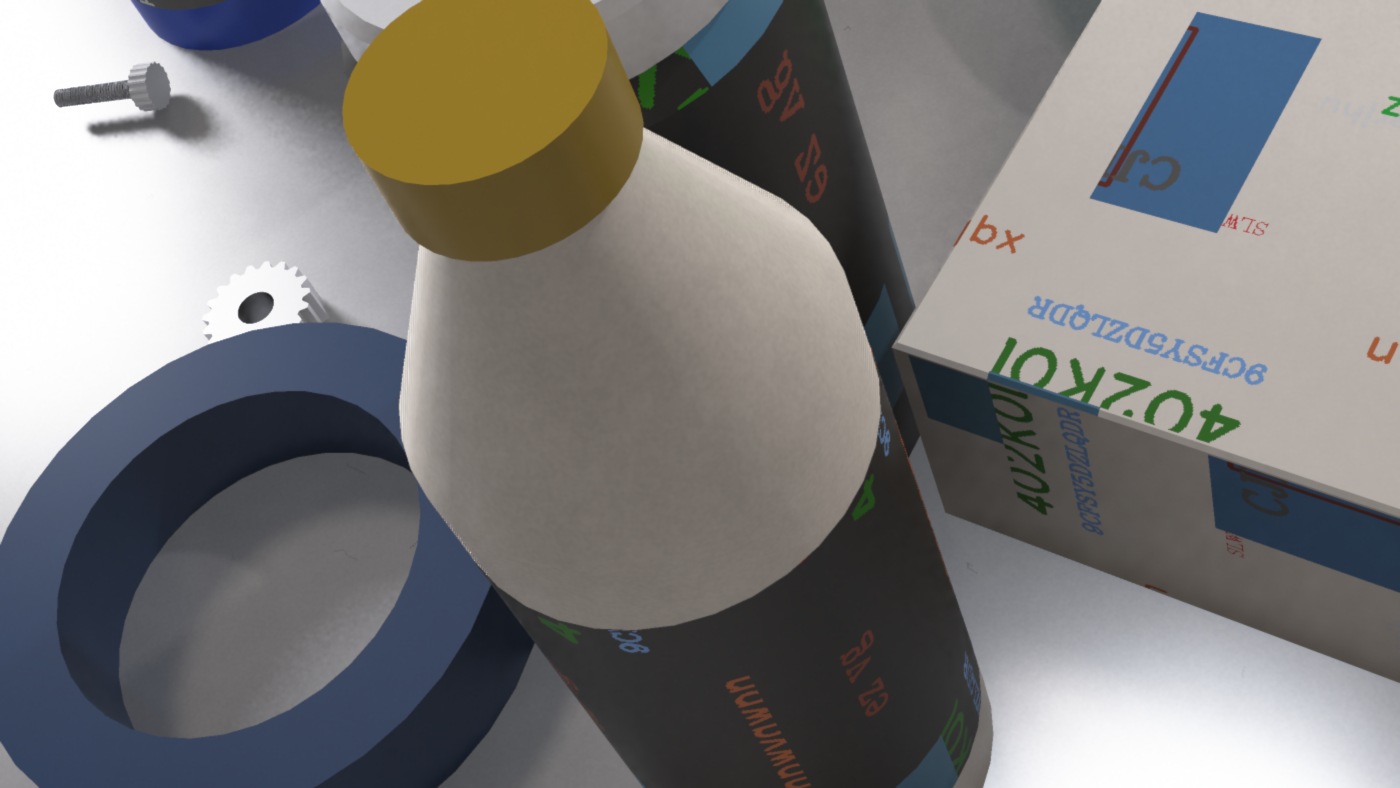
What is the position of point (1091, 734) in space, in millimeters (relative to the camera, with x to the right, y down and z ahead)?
(67, 58, 328)

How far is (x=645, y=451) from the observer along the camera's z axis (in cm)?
22.1

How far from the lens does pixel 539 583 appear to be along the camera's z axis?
0.779 ft

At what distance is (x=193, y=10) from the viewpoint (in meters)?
0.482

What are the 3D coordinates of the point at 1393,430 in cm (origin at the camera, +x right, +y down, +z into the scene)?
(10.2, 0.5, 28.2)

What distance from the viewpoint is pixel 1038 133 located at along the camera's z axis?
0.332 m

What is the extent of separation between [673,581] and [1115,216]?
0.123 meters

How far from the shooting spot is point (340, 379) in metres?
0.387

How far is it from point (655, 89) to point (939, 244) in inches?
5.59

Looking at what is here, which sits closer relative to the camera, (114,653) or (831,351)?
(831,351)

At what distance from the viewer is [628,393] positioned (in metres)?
0.218

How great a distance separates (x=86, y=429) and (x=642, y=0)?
0.646ft

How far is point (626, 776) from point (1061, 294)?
118mm

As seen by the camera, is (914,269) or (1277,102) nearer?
(1277,102)

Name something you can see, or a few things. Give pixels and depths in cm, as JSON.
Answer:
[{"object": "bottle", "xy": [658, 420], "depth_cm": 22.0}, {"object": "bolt", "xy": [137, 88], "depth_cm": 47.8}]

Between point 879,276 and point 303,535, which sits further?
point 303,535

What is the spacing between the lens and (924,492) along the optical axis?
36.4 cm

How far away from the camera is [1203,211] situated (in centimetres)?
31.3
